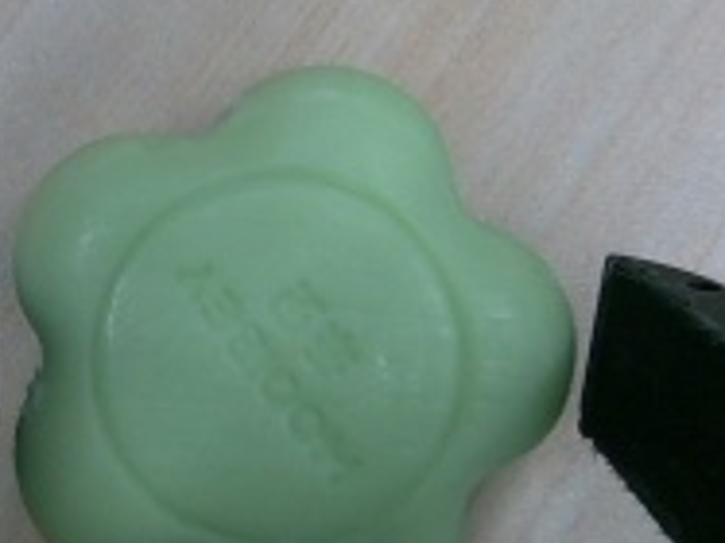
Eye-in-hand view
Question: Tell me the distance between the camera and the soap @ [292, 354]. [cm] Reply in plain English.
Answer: About 8.7 centimetres.

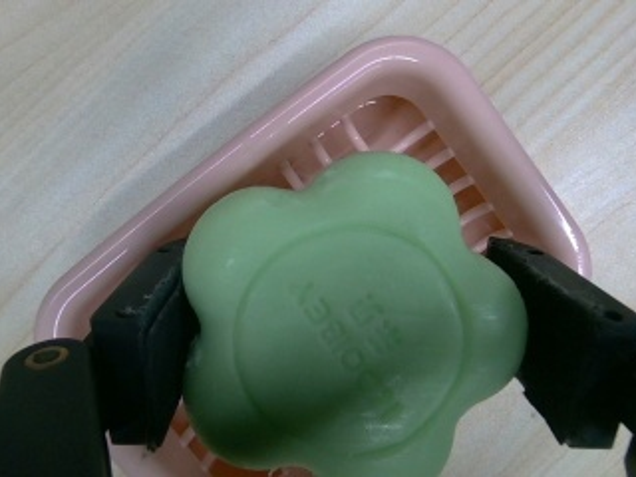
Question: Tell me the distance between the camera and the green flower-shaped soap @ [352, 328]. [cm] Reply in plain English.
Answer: About 7.2 centimetres.

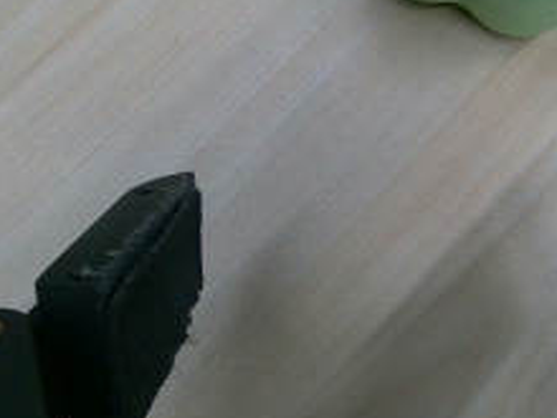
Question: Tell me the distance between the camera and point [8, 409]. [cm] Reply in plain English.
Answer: About 5.7 centimetres.

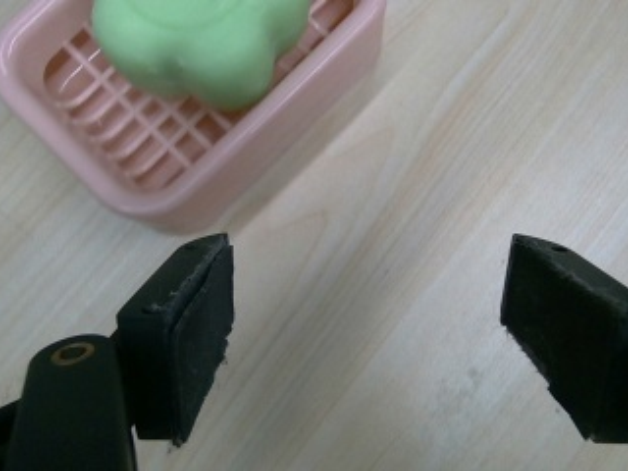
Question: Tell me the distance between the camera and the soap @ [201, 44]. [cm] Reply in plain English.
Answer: About 11.9 centimetres.

